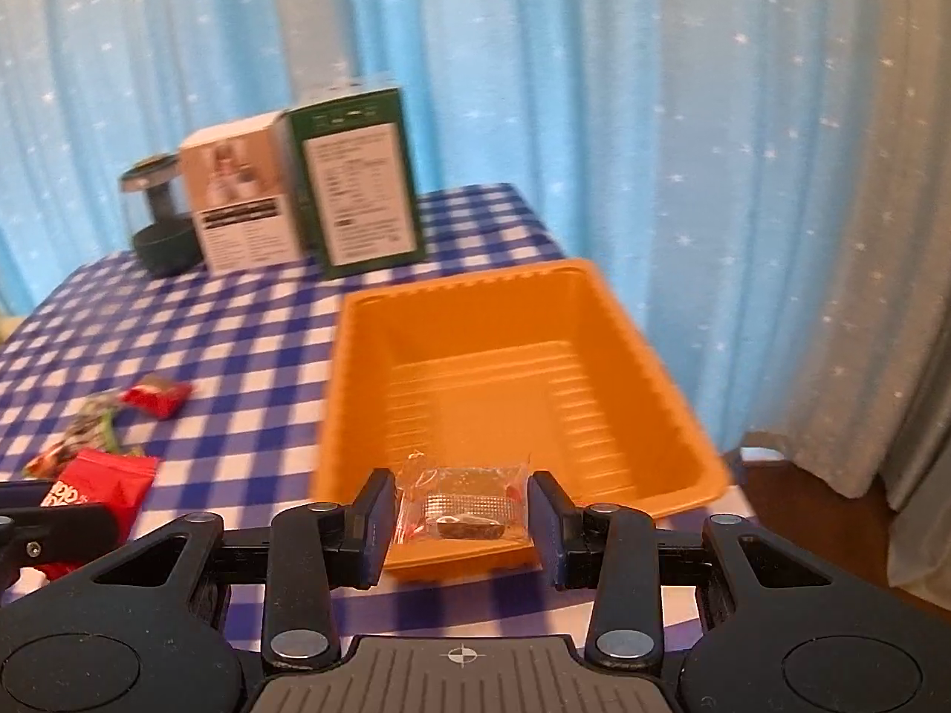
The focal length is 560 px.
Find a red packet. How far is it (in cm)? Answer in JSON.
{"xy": [118, 481], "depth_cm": 16.7}
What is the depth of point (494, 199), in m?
0.78
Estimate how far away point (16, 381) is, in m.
0.53
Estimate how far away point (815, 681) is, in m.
0.04
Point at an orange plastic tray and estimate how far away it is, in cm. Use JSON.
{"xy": [518, 364], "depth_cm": 46.0}
